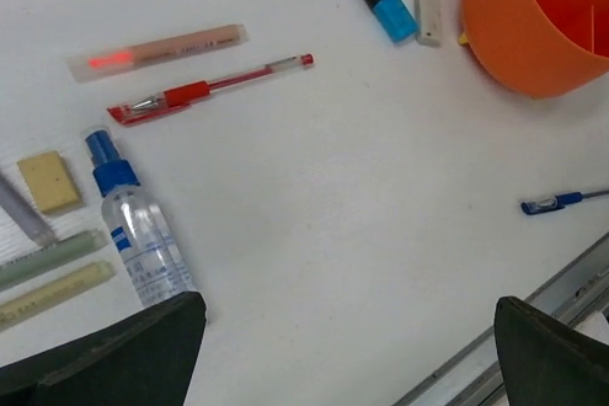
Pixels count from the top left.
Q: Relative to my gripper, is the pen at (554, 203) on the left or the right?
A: right
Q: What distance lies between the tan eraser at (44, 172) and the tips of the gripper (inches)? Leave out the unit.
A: 9.1
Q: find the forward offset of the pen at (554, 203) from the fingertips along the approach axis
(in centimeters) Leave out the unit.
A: 22.3
